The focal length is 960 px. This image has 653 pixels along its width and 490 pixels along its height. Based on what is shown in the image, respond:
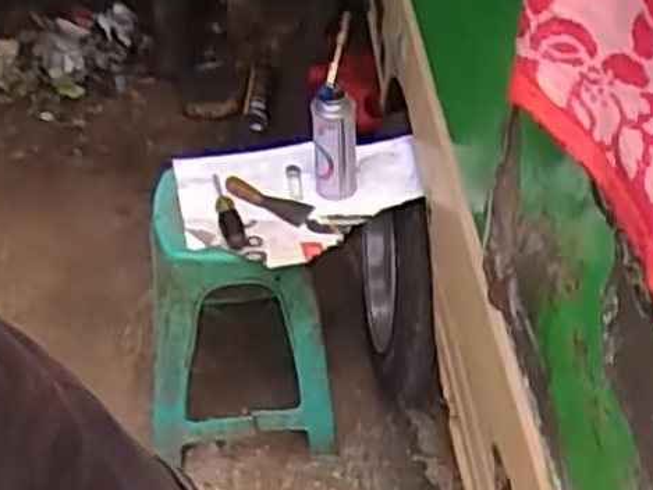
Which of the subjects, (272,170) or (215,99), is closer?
(272,170)

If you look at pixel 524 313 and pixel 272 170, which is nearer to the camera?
pixel 524 313

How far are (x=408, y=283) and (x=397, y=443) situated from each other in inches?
12.24

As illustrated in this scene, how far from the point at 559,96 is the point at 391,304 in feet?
2.897

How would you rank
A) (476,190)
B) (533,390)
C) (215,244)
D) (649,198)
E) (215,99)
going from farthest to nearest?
(215,99), (476,190), (215,244), (533,390), (649,198)

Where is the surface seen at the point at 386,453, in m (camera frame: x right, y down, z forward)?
(0.105, 0.365, 1.662)

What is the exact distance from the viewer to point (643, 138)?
0.737 meters

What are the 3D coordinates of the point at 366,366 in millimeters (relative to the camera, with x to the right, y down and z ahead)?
(76, 230, 1796)

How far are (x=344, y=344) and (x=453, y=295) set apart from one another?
0.635 m

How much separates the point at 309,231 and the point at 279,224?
5.0 cm

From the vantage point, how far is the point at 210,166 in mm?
1508

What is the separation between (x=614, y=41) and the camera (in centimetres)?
76.6

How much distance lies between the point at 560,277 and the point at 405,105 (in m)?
0.728

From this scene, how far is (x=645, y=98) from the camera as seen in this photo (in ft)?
2.423

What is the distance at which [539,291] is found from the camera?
951mm

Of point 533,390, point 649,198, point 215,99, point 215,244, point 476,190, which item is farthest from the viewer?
point 215,99

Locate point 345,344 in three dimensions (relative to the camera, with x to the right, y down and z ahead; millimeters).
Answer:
(39, 197, 1889)

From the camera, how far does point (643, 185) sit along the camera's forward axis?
2.340 ft

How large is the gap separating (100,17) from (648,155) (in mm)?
2105

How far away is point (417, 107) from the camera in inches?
59.92

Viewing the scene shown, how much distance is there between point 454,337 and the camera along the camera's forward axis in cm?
129.4

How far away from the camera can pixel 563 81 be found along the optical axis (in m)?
0.813

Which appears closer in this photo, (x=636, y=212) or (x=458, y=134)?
(x=636, y=212)
